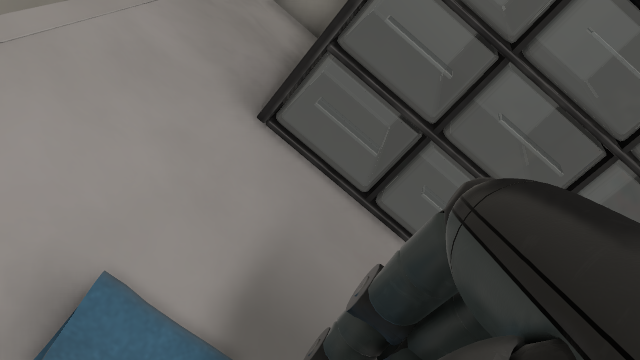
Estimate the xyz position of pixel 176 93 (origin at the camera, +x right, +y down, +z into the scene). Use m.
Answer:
(-0.094, -0.056, 0.386)

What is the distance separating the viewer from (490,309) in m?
0.107

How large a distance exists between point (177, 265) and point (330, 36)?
0.636 feet

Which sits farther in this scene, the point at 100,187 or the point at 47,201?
the point at 100,187

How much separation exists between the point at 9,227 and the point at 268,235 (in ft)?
0.468

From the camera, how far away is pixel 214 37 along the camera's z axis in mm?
484

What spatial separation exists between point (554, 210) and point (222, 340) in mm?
191

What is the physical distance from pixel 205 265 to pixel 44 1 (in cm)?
56.9

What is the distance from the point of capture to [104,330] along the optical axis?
21.3cm

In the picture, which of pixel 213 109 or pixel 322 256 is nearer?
pixel 322 256

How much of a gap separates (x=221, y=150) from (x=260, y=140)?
1.83 inches

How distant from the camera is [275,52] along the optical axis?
0.546 meters

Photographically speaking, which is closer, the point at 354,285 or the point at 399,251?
the point at 399,251

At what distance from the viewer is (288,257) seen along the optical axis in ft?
1.114

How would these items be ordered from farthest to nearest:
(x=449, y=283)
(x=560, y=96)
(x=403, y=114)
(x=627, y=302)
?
(x=403, y=114), (x=560, y=96), (x=449, y=283), (x=627, y=302)

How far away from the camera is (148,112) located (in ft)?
1.152

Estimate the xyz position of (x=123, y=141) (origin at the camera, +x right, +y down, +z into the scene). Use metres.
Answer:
(-0.106, -0.021, 0.318)

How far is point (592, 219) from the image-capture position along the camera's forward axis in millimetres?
102

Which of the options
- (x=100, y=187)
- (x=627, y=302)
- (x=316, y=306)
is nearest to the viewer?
(x=627, y=302)

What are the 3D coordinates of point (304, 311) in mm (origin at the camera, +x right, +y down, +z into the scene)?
(-8, 70, 315)

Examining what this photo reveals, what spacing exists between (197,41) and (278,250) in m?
0.204

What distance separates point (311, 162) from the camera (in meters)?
0.437

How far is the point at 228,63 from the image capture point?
18.37 inches
